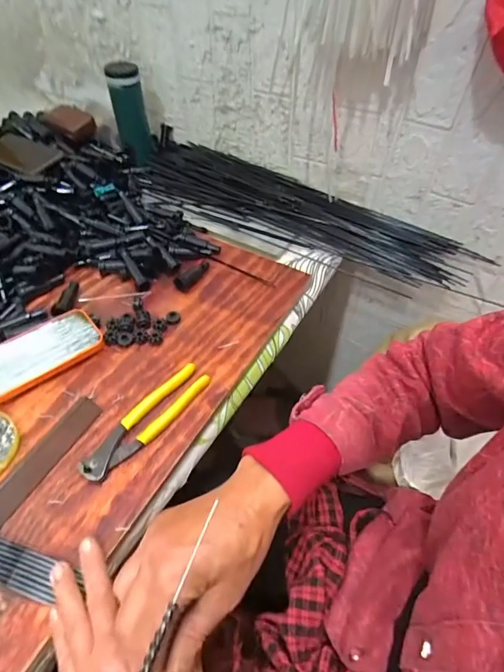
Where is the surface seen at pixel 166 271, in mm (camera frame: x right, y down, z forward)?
(-129, -97, 609)

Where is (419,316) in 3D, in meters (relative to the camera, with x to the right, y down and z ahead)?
(0.351, -0.040, 0.848)

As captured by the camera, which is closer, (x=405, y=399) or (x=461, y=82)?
(x=405, y=399)

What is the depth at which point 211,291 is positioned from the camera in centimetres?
59.6

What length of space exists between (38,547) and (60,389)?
174 millimetres

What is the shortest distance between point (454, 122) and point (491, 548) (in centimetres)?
58.6

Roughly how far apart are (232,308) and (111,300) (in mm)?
175

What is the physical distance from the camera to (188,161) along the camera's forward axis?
0.789m

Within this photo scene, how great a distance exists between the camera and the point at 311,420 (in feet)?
1.116

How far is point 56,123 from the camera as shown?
0.823 metres

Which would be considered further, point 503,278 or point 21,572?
point 503,278

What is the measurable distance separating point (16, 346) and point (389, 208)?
2.081ft

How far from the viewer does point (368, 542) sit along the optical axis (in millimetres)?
471

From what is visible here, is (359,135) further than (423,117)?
Yes

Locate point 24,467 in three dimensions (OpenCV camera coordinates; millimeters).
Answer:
(-228, 132, 404)

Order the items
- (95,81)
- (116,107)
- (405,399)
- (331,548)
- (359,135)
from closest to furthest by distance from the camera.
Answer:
(405,399), (331,548), (359,135), (116,107), (95,81)

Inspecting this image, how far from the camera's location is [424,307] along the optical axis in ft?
2.723

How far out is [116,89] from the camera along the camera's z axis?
72.0cm

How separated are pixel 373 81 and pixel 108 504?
2.144ft

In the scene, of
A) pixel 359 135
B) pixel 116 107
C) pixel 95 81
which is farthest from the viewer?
pixel 95 81

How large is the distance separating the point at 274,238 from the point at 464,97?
332 mm

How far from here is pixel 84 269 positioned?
629mm

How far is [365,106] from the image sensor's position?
62.7cm
